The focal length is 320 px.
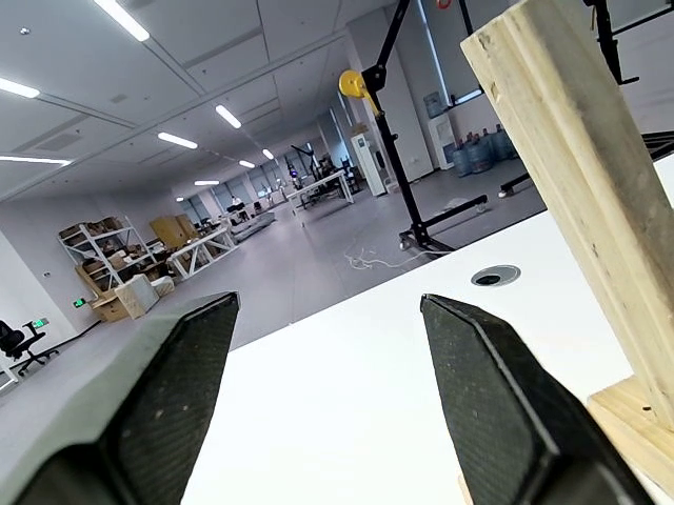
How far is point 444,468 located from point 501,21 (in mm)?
253

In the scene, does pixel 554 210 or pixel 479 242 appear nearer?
pixel 554 210

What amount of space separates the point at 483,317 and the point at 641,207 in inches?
3.50

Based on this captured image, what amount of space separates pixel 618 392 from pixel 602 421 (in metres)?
0.020

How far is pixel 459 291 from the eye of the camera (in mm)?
427

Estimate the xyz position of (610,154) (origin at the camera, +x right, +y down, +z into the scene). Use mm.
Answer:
(91, -41, 107)

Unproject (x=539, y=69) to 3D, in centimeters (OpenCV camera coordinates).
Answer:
(6.7, -6.8, 10.5)

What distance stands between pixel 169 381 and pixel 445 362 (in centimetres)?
6.6

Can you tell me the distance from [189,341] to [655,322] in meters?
0.170

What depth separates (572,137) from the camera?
109mm

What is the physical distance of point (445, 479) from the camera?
219 mm

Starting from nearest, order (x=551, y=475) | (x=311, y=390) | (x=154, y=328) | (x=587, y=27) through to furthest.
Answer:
(x=551, y=475) → (x=154, y=328) → (x=587, y=27) → (x=311, y=390)

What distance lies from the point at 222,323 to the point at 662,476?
0.234 metres

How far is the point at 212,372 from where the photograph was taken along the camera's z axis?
8.0 cm

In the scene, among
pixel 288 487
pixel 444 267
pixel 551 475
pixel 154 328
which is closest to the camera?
pixel 551 475

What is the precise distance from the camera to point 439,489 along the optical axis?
215 millimetres

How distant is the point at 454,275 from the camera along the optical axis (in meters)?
0.472

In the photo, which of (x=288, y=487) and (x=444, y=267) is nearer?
(x=288, y=487)

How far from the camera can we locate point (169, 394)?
6.2 cm

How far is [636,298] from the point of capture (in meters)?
0.127

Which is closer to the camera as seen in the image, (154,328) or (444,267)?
(154,328)

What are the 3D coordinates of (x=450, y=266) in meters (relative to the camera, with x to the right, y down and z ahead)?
(0.178, -0.014, 0.502)

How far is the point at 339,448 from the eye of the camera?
0.279 meters
